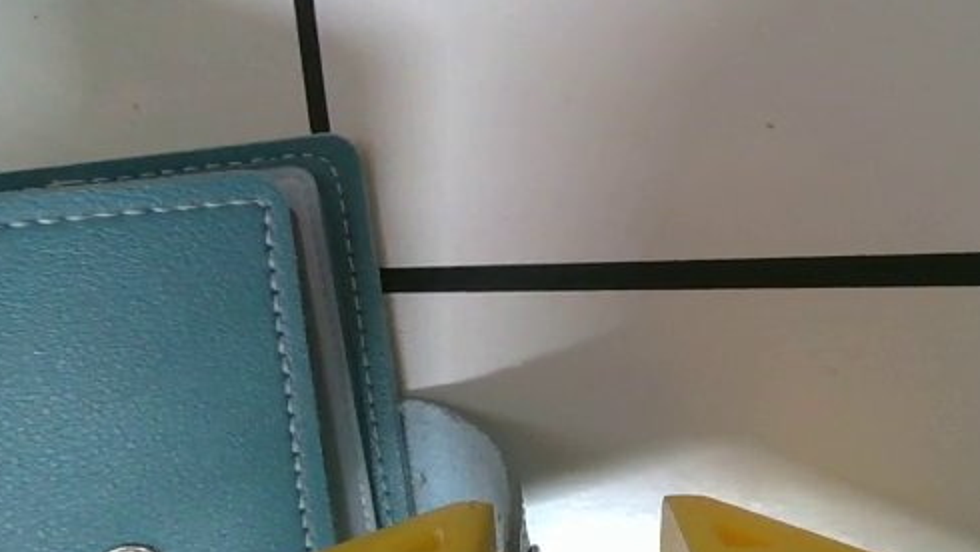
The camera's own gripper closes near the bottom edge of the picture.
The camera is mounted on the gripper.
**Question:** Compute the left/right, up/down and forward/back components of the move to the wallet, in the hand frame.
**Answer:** left: 54mm, up: 7mm, forward: 14mm

